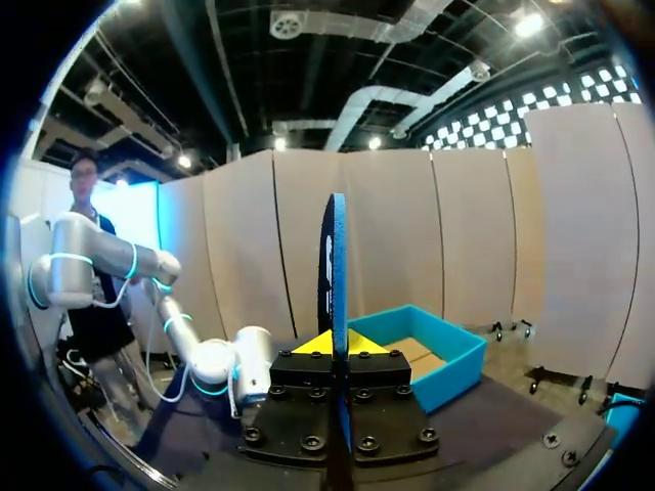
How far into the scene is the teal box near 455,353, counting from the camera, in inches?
Roughly 20.3 in.
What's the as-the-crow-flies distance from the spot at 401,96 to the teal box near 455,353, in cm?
Roughly 548.6 cm.
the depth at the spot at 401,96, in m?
Roughly 4.074 m.
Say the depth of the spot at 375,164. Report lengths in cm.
Roughly 178.1 cm.
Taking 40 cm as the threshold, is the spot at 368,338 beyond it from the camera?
Yes.
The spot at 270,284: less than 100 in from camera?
Yes.
